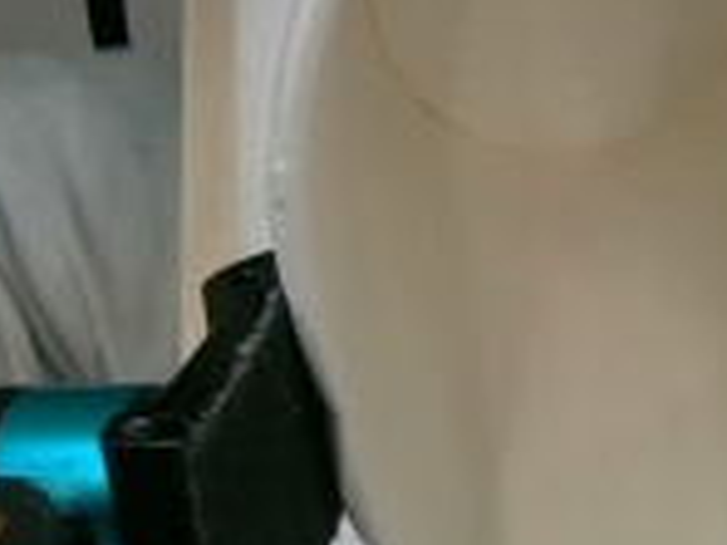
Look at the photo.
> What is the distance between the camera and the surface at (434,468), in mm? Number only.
104
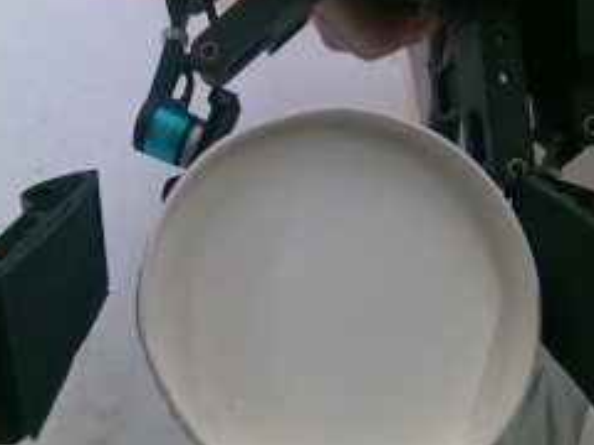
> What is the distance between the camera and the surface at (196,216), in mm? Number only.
90
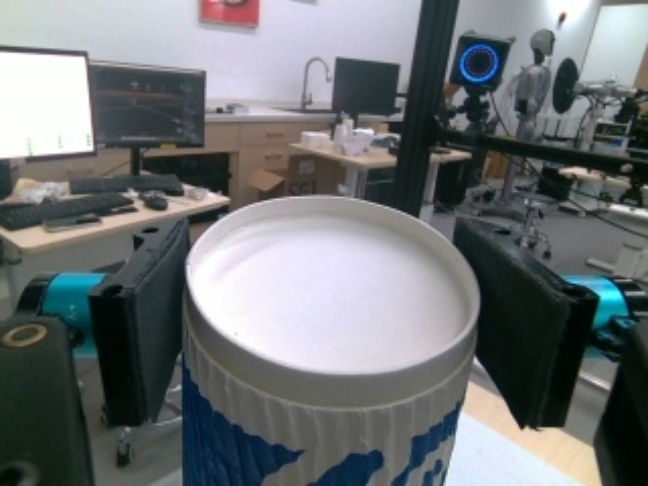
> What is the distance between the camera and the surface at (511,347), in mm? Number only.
85
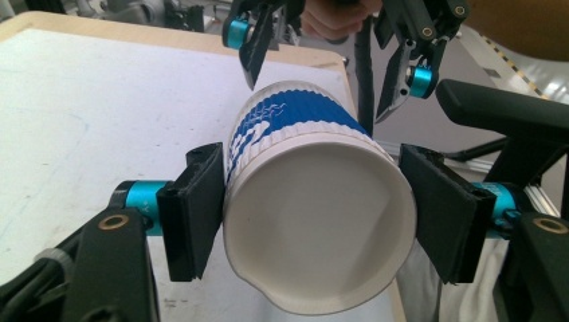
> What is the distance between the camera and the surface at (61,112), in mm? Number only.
326
